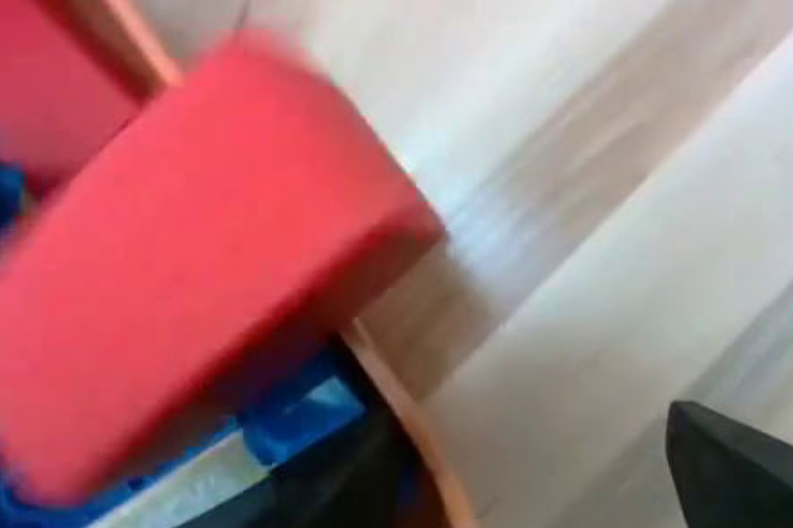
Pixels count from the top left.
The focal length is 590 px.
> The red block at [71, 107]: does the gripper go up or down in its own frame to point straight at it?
Up.
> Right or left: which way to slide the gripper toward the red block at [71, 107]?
Left.
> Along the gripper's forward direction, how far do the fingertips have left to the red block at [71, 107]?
2.9 cm.
